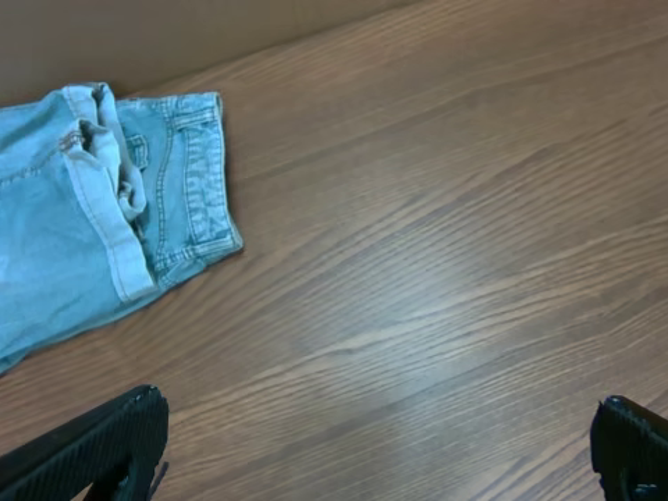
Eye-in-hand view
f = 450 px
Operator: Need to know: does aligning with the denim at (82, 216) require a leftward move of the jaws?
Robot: yes
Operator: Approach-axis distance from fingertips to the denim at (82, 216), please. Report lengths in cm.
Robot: 32.1 centimeters
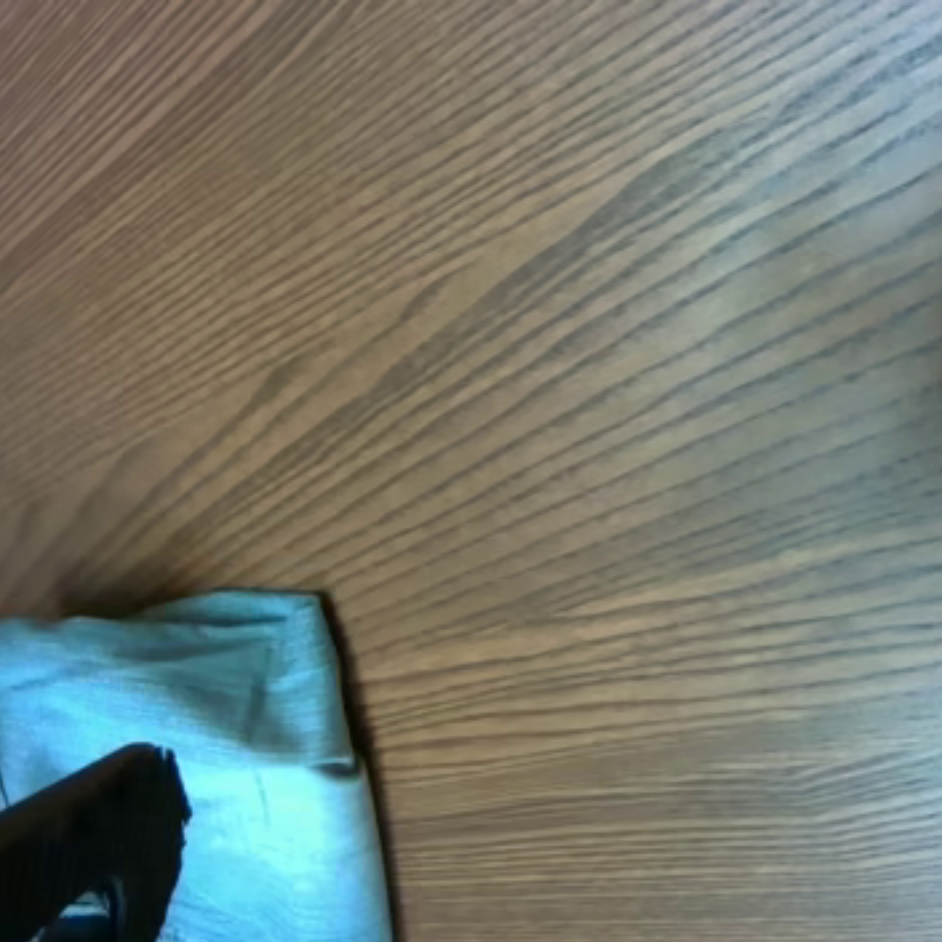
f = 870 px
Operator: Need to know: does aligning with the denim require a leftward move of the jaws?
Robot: yes
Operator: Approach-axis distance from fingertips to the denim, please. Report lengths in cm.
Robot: 20.2 centimeters
